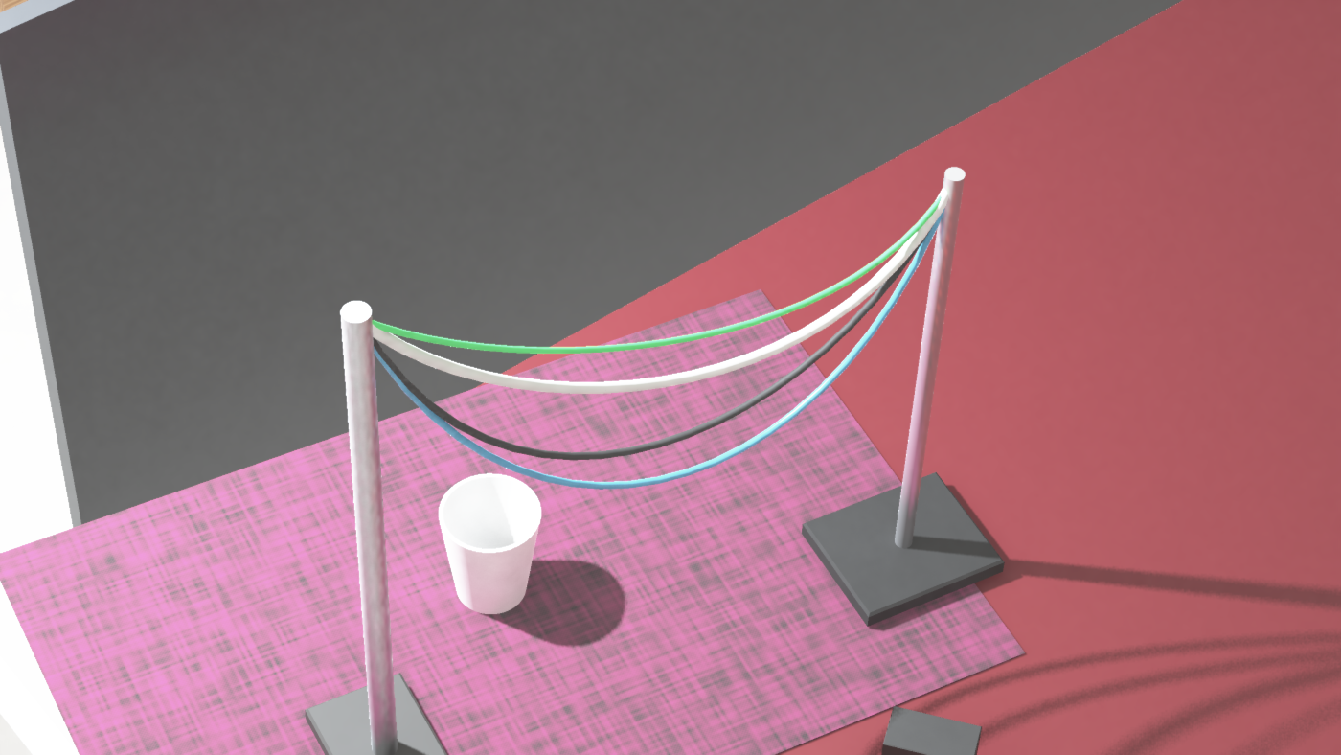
Give me the longest visible dimension of the cup. Give it in centimeters. Tell me briefly. -> Somewhere around 10 cm.
Hey, how wide's the cup (centimeters)? Tell me briefly. -> 6 cm, roughly.
How far away from the viewer does the cup sit (centimeters)? Tell me briefly. -> 220 cm.
